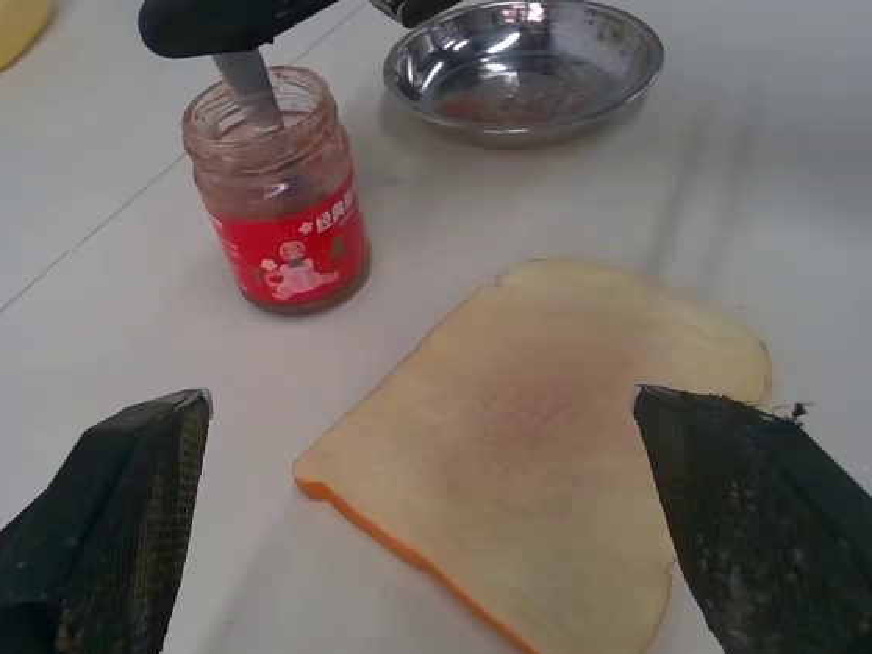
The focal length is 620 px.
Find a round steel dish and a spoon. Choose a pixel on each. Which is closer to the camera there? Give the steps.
Round steel dish: at (527, 71), depth ≈ 34.7 cm
Spoon: at (249, 85), depth ≈ 20.9 cm
Depths: 20.9 < 34.7
Closer: spoon
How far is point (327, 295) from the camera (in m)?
0.249
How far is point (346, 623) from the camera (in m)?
0.179
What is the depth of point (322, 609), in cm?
18.2
